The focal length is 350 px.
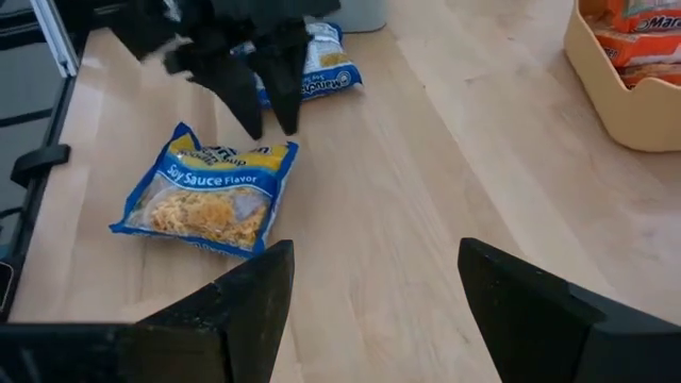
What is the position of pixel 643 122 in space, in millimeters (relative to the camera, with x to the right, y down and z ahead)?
(248, -57, 280)

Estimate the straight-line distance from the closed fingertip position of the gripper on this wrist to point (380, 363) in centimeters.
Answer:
16.3

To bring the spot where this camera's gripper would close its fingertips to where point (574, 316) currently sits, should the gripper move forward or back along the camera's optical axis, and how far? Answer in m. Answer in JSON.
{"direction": "back", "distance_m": 0.049}

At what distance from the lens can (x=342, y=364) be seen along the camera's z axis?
0.239 metres

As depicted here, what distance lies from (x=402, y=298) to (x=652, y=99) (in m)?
0.245

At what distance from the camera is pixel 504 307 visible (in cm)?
8.0

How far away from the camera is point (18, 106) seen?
1.447 feet

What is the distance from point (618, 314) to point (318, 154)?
29.8cm

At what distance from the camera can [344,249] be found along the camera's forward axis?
0.937 ft

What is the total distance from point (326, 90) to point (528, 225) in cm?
24.0

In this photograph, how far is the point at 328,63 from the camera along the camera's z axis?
36.5 cm

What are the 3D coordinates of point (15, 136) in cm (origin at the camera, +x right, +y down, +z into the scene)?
(-39.3, -6.7, 41.0)

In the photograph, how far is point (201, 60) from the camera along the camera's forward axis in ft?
0.925

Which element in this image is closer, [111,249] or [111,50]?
[111,249]

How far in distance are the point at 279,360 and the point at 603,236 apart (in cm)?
26.8

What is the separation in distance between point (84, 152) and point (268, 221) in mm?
252

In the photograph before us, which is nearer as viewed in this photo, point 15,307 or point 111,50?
point 15,307

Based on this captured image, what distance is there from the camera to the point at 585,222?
0.277 metres

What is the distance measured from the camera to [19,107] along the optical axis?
0.439 m

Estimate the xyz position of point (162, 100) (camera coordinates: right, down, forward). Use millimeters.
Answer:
(-218, -112, 415)

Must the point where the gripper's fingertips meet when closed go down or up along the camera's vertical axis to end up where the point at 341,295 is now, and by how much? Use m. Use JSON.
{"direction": "down", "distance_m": 0.061}

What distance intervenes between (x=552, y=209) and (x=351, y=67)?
237 millimetres

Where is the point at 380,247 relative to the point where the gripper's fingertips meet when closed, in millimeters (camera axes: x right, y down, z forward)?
(21, 27, 175)

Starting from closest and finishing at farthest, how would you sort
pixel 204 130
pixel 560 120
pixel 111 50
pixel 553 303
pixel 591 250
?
pixel 553 303 → pixel 591 250 → pixel 560 120 → pixel 204 130 → pixel 111 50

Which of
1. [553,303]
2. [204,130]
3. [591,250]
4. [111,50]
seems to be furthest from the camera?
[111,50]

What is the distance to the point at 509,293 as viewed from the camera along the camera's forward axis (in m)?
0.079
